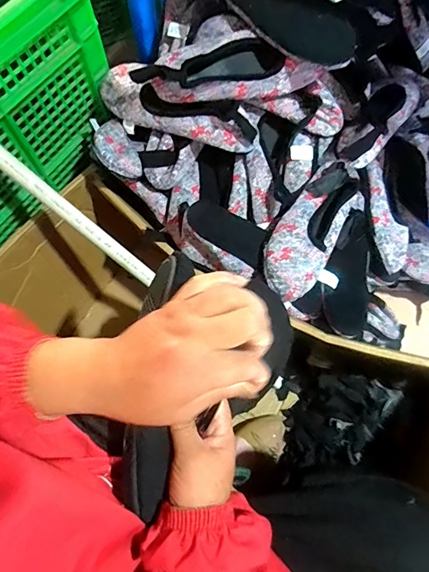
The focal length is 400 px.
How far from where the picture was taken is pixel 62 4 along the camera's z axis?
526mm

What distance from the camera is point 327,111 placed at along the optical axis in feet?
2.01

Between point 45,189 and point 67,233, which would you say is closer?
point 45,189

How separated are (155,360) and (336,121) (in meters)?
0.52

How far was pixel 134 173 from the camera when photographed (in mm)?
623

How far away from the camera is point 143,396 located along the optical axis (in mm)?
276

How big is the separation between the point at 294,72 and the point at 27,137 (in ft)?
1.33

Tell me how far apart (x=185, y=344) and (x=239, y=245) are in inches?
13.36

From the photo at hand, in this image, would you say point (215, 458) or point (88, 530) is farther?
point (215, 458)

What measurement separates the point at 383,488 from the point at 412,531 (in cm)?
4.9

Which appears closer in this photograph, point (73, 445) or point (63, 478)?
point (63, 478)

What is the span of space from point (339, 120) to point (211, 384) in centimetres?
51.9

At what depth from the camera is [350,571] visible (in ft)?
1.34

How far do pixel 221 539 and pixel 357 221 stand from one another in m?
0.50

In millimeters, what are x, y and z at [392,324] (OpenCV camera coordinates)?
(316, 69, 717)

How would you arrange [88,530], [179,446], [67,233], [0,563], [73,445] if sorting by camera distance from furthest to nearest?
[67,233] → [73,445] → [179,446] → [88,530] → [0,563]

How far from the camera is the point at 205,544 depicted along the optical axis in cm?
31.4

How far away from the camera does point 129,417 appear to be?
0.939 feet

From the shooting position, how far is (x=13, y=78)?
0.54m

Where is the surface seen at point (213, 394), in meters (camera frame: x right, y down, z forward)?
(-0.001, 0.078, 0.290)

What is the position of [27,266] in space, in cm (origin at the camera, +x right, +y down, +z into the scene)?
(-31.7, -3.3, 68.2)

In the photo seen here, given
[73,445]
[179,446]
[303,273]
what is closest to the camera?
[179,446]

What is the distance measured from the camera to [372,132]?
0.65 metres
